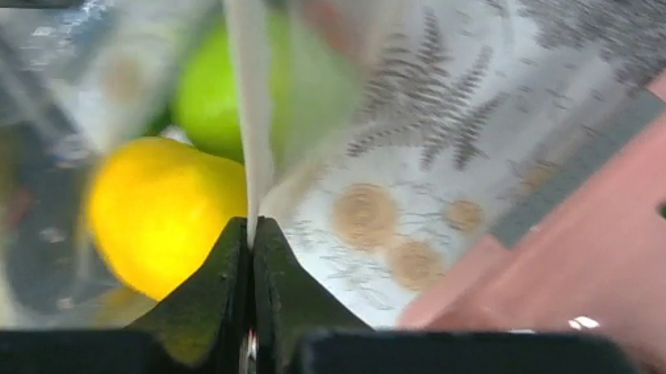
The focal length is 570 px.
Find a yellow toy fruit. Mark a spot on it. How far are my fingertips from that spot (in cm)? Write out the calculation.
Where the fingertips would meet: at (253, 228), depth ~ 14.9 cm
Yellow toy fruit: at (167, 190), depth ~ 18.7 cm
Ahead = object depth - fingertip depth = 18.7 - 14.9 = 3.8 cm
Right of the fingertips ~ -2.8 cm
Down from the fingertips ~ -0.8 cm
Straight-line distance = sqrt(ahead**2 + right**2 + down**2) = sqrt(3.8**2 + (-2.8)**2 + (-0.8)**2) = 4.8 cm
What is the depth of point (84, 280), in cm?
42.8
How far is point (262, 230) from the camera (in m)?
0.13
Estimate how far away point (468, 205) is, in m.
0.32
